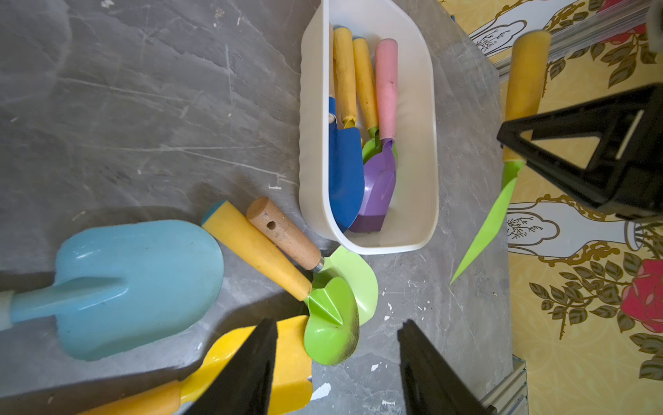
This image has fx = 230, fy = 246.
**Question:** The yellow shovel at (x=162, y=399) closer than 20 cm to the fingertips? Reply YES or NO.
**Answer:** YES

**Question:** Should you shift left or right to be lined up with the purple shovel at (x=381, y=166)?
**Answer:** Right

**Question:** Estimate how far from the lens the purple shovel at (x=381, y=166) is. (in centimetres)
**Answer:** 24.6 cm

**Question:** As viewed from the wrist camera, by how much is the purple shovel at (x=381, y=166) above or below the gripper's line (centimetres)?
**Answer:** 0.8 cm up

